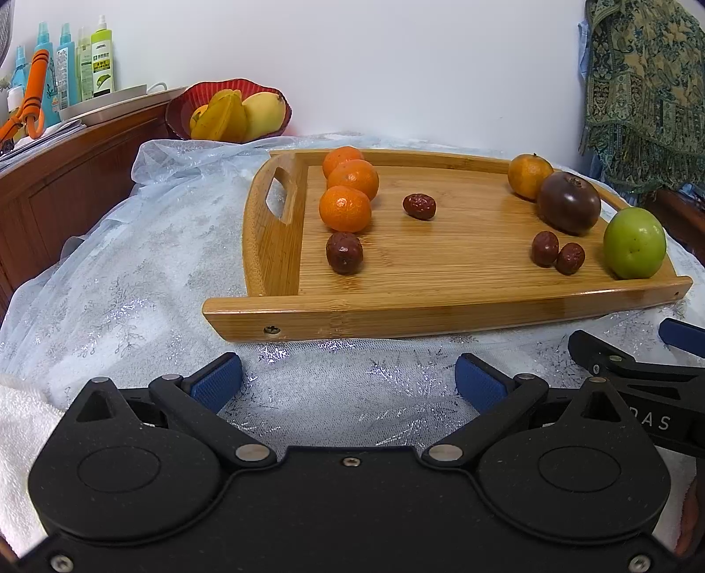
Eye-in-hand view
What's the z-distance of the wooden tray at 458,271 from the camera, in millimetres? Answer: Approx. 201 mm
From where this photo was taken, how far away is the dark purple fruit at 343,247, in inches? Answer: Approx. 7.3 in
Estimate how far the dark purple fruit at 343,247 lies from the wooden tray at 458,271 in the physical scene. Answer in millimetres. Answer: Approx. 75 mm
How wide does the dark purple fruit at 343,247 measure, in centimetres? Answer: Approx. 2.1 cm
